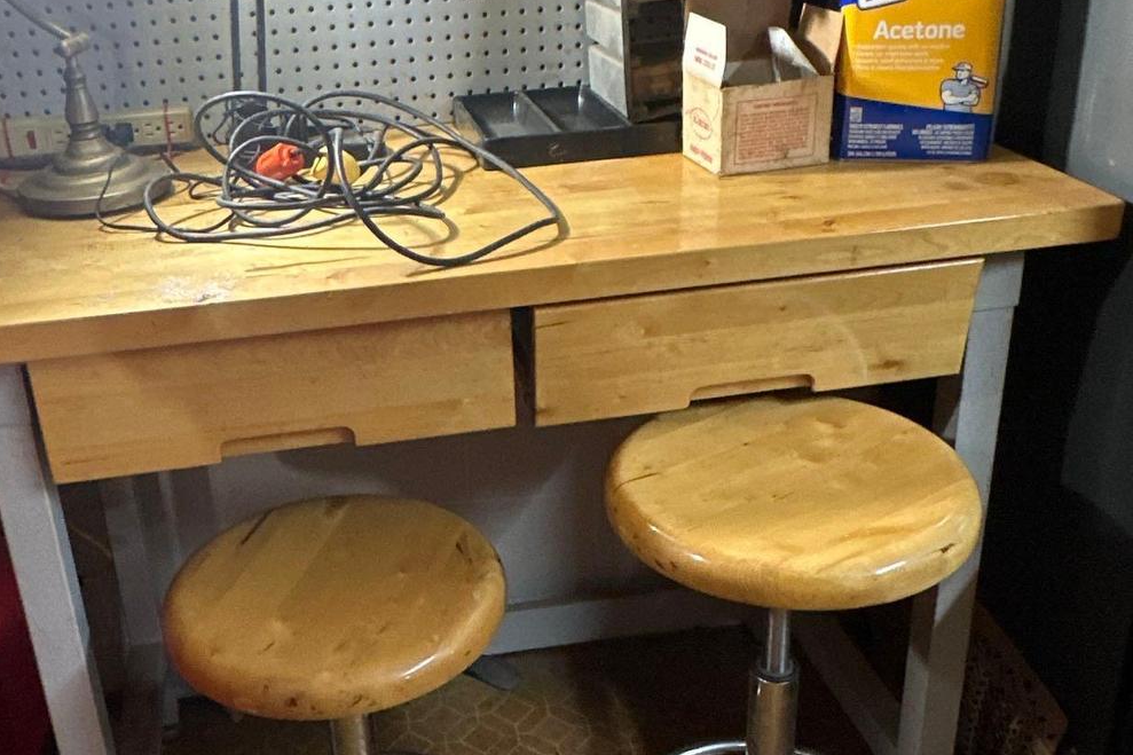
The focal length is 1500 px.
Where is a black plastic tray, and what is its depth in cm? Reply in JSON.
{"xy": [560, 127], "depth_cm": 160.9}
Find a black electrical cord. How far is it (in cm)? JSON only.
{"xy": [336, 174], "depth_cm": 149.6}
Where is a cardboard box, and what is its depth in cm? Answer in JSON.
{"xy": [756, 73], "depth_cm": 154.9}
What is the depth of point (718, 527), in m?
1.263
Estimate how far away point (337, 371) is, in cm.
130.4
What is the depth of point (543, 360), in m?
1.323
